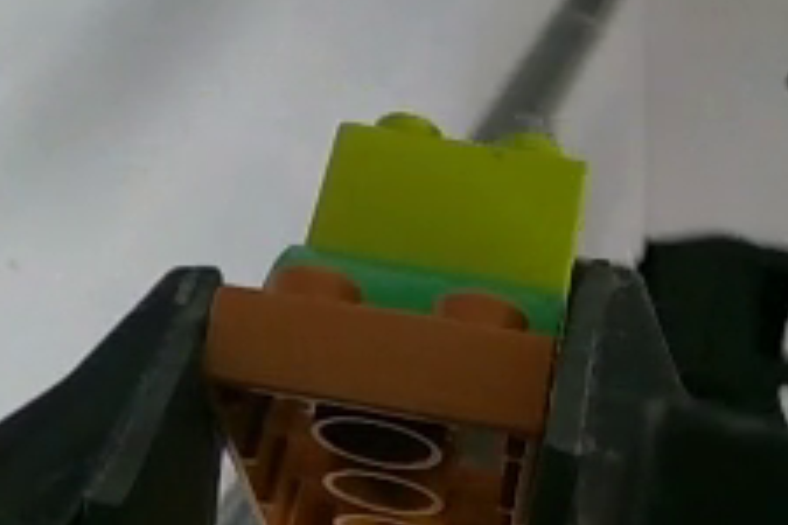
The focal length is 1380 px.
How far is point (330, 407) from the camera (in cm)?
13.1
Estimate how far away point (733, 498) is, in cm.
3.9
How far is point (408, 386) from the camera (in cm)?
12.3
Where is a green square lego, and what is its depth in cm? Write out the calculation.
Location: (411, 197)
Opposite edges: (327, 174), (578, 221)
Span in pixels = sqrt((578 - 327)^2 + (221 - 174)^2) = 255 px
Physical span ≈ 3.1 cm
Depth = focal length * physical span / span in pixels = 1380 * 3.1 / 255 = 16.8 cm
